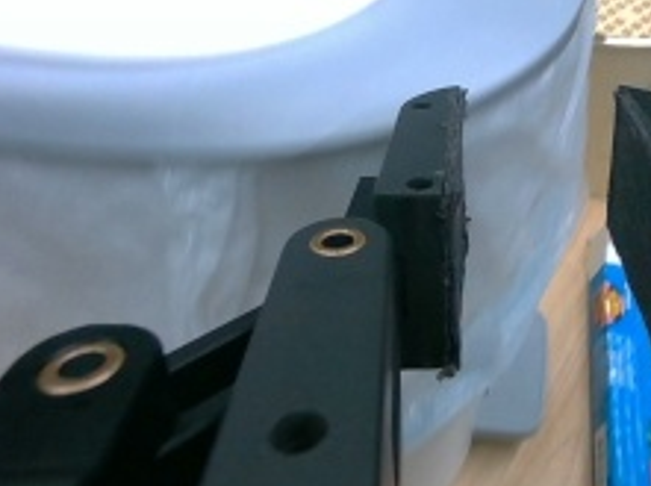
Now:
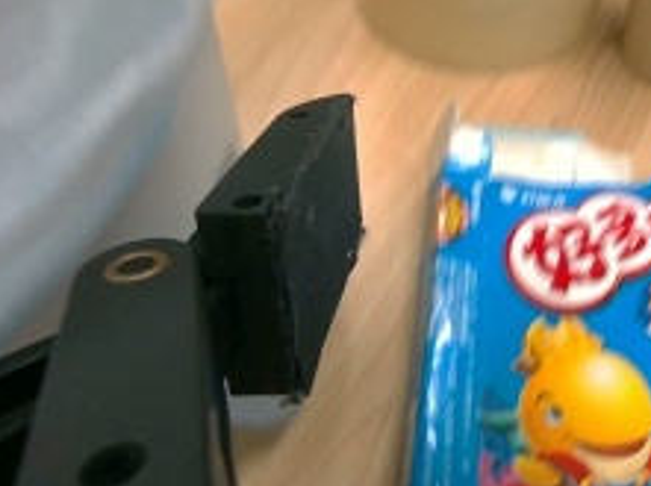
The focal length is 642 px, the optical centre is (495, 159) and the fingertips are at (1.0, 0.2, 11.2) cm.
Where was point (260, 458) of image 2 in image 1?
[499, 463]
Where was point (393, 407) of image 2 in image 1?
[582, 432]
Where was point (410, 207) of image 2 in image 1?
[574, 300]
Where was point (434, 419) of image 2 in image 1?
[618, 436]
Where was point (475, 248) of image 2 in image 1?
[632, 326]
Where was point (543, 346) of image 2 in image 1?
out of view
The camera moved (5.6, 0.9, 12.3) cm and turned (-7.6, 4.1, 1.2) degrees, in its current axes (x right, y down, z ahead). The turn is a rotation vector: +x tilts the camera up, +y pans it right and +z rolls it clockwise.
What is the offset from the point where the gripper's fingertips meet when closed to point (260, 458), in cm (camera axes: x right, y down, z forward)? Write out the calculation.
Match in image 1: (499, 463)
Lens distortion: small
With the camera's turn undone = (499, 463) rotated by (7.6, -4.1, -1.2) degrees = (459, 365)
Disparity in x = 459 - 260 = 199 px
Pixels from centre = 459 - 495 = -36 px
Depth = (focal length * move right - pixels from centre * move ahead) / disparity = (642 * 5.6 - (-36) * 12.3) / 199 = (3595.2 - (-442.8)) / 199 = 4038 / 199 = 20.3 cm
Right of the camera = (x - centre x) * depth / focal length = (260 - 495) * 20.3 / 642 = -7.4 cm
Down from the camera = (y - centre y) * depth / focal length = (458 - 159) * 20.3 / 642 = 9.5 cm
From the fingertips = (right, down, depth) - fingertips = (-7.4, 9.5, 20.3) - (1.0, 0.2, 11.2) = (-8.4, 9.3, 9.1) cm
Is that point where the fingertips would close? no
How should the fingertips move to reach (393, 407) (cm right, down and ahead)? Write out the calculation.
Match in image 1: (582, 432)
Lens distortion: small
With the camera's turn undone = (582, 432) rotated by (7.6, -4.1, -1.2) degrees = (537, 333)
Disparity in x = 537 - 393 = 144 px
Pixels from centre = 537 - 495 = 42 px
Depth = (focal length * move right - pixels from centre * move ahead) / disparity = (642 * 5.6 - 42 * 12.3) / 144 = (3595.2 - 516.6) / 144 = 3078.6 / 144 = 21.4 cm
Right of the camera = (x - centre x) * depth / focal length = (393 - 495) * 21.4 / 642 = -3.4 cm
Down from the camera = (y - centre y) * depth / focal length = (407 - 159) * 21.4 / 642 = 8.3 cm
From the fingertips = (right, down, depth) - fingertips = (-3.4, 8.3, 21.4) - (1.0, 0.2, 11.2) = (-4.4, 8.1, 10.2) cm
Is that point where the fingertips would close? no
